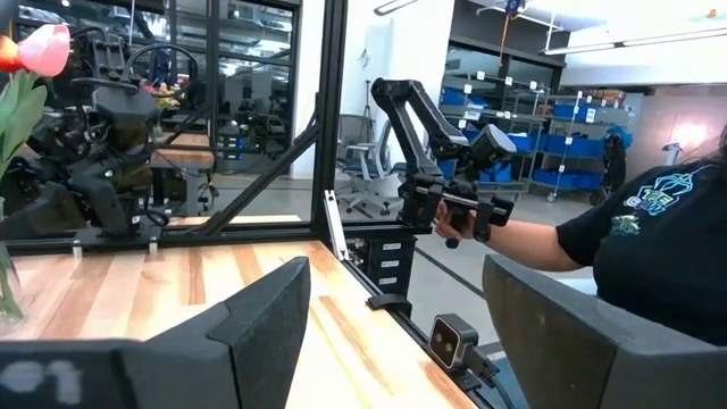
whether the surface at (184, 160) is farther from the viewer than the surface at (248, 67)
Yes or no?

No

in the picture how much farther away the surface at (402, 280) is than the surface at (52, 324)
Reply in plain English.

The depth gap between the surface at (52, 324) and the farther surface at (402, 280) is 46.5 cm.

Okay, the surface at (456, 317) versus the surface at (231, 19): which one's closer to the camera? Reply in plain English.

When the surface at (456, 317) and the surface at (231, 19) are compared by distance to the camera, the closer is the surface at (456, 317).

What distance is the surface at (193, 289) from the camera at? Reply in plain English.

The distance from the camera to the surface at (193, 289) is 52.3 cm.

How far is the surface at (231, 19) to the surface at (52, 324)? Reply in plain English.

The real-world distance between the surface at (231, 19) and the surface at (52, 324) is approximately 486.1 cm.

